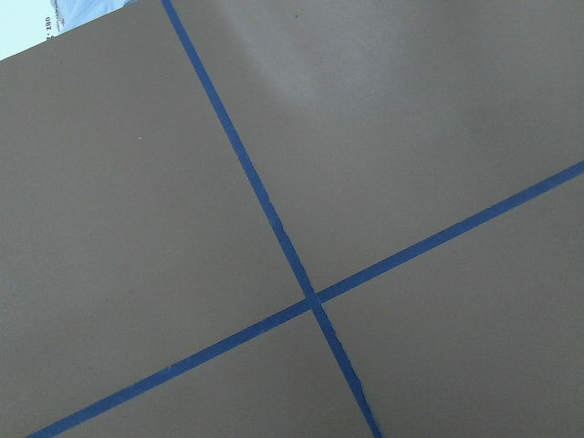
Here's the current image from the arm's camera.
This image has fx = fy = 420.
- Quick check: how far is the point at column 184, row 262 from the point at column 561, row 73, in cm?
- Best guess: 40.7 centimetres.
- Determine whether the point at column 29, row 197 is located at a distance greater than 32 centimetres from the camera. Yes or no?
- yes
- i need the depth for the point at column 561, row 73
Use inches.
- Looks like 16.3 inches.
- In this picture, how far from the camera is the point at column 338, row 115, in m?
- Depth: 0.422 metres.
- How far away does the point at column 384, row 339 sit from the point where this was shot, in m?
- About 0.350 metres from the camera.
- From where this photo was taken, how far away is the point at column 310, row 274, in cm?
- That's 37.3 centimetres.
